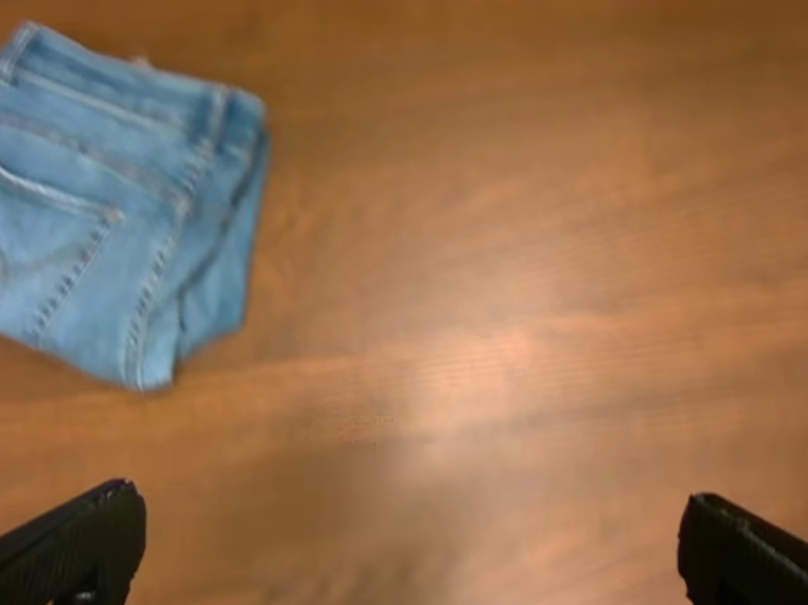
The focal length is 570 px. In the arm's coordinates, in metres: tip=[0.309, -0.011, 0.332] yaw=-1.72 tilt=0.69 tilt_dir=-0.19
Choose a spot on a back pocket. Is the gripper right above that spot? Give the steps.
Back pocket: at (16, 234)
Going straight down, the gripper lands at: (399, 461)
Offset right in the picture ≈ -0.283 m
Offset up in the picture ≈ 0.158 m
Picture right, in the arm's axes = (cos(yaw), sin(yaw)) = (cos(-1.72), sin(-1.72)) = (-0.149, -0.989)
Picture up, in the arm's axes = (-sin(yaw), cos(yaw)) = (0.989, -0.149)
Move = offset right × picture right + offset up × picture up = -0.283 × (-0.149, -0.989) + 0.158 × (0.989, -0.149) = (0.198, 0.256) m
Target = tip + move = (0.309, -0.011) + (0.198, 0.256) = (0.507, 0.245) m
Distance to move = √(0.198² + 0.256²) = 0.324 m
Lined up (within 0.02 m)? 0.324 ≥ 0.02, so no
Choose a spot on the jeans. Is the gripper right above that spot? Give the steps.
Jeans: at (73, 243)
Going straight down, the gripper lands at: (399, 461)
Offset right in the picture ≈ -0.237 m
Offset up in the picture ≈ 0.149 m
Picture right, in the arm's axes = (cos(yaw), sin(yaw)) = (cos(-1.72), sin(-1.72)) = (-0.149, -0.989)
Picture up, in the arm's axes = (-sin(yaw), cos(yaw)) = (0.989, -0.149)
Move = offset right × picture right + offset up × picture up = -0.237 × (-0.149, -0.989) + 0.149 × (0.989, -0.149) = (0.183, 0.212) m
Target = tip + move = (0.309, -0.011) + (0.183, 0.212) = (0.492, 0.201) m
Distance to move = √(0.183² + 0.212²) = 0.280 m
Lined up (within 0.02 m)? 0.280 ≥ 0.02, so no
